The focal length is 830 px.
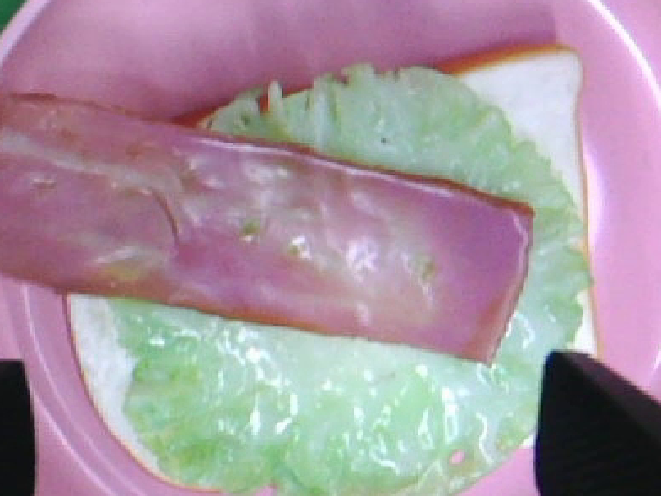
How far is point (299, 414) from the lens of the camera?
208 millimetres

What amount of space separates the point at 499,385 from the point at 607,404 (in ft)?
0.370

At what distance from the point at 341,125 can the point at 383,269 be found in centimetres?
3.4

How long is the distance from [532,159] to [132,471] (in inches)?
5.04

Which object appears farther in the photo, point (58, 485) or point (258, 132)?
point (58, 485)

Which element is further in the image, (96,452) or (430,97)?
(96,452)

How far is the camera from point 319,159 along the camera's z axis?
0.610ft

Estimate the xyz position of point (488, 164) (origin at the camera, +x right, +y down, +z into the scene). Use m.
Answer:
(0.037, -0.020, 0.197)

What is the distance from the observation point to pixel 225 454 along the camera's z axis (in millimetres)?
209

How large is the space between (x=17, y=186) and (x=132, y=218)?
27mm

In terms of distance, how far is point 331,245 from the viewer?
0.620 ft

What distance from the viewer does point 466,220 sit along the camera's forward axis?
0.193m

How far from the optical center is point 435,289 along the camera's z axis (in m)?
0.195

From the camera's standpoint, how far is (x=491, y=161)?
19.7 cm

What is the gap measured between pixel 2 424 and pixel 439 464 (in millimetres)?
136

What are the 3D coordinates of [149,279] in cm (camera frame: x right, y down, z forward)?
(-4.1, 0.7, 18.9)

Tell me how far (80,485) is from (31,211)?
7.3 centimetres

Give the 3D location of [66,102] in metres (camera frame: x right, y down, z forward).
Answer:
(-0.058, -0.032, 0.179)

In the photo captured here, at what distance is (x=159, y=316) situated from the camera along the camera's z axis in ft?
0.647

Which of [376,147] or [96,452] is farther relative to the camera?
[96,452]

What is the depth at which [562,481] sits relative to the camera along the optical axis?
0.384 ft
